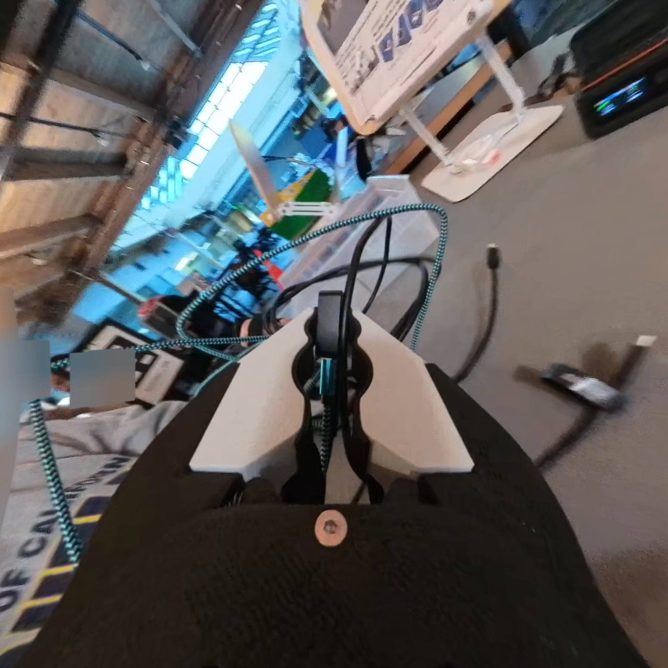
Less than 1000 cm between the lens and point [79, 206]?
Yes
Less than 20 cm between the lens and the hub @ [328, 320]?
Yes
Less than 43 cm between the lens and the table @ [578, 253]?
Yes
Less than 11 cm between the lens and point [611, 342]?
No
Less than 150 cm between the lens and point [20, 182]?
No
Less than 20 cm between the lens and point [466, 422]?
Yes
